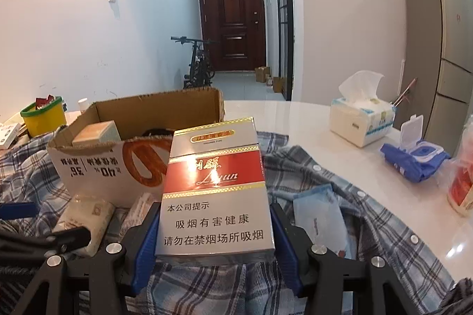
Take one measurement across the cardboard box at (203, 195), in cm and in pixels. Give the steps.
Actual span ≈ 5.4 cm
Edge pixels: (161, 201), (265, 188)
Apparent span = sqrt((265 - 161)^2 + (201 - 188)^2) = 105 px
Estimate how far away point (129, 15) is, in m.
1.29
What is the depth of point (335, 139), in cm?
35.7
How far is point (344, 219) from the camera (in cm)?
16.8
